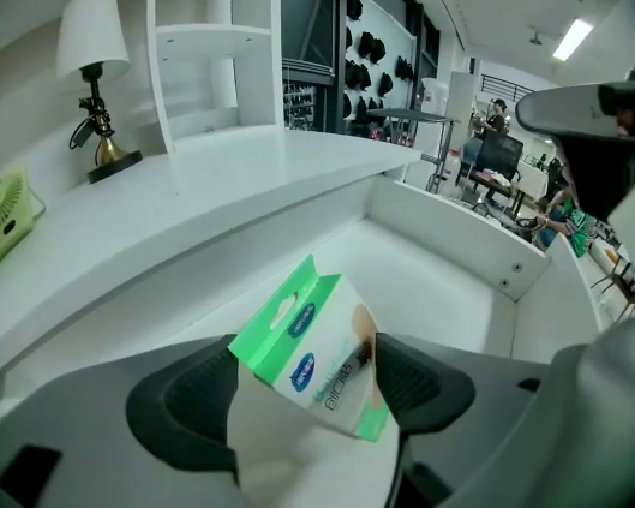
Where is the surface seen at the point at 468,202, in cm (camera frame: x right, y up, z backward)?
(199.2, 65.3, -195.7)

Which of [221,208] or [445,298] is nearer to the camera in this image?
[221,208]

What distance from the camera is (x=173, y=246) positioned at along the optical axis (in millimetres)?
85

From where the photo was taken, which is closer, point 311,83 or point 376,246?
point 376,246

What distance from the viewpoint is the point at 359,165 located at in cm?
16.1

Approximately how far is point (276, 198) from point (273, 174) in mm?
32

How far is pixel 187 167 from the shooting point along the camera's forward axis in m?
0.170

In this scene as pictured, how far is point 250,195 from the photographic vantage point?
4.25 inches

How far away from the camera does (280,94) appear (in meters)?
0.353

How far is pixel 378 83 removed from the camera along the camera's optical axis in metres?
1.378

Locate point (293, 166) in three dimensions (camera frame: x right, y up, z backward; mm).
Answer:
(-21, 79, -153)

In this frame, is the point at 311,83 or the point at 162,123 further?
the point at 311,83

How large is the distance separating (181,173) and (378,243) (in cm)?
28.3

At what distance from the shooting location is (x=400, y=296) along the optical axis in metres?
0.212

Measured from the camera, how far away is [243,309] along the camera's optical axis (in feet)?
0.677

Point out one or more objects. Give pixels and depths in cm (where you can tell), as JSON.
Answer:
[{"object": "green-and-white packet", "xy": [317, 357]}, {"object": "open white drawer", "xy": [432, 278], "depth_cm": 23.3}]

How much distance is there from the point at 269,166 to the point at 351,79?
168.5 cm

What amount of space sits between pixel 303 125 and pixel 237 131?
1.124 metres
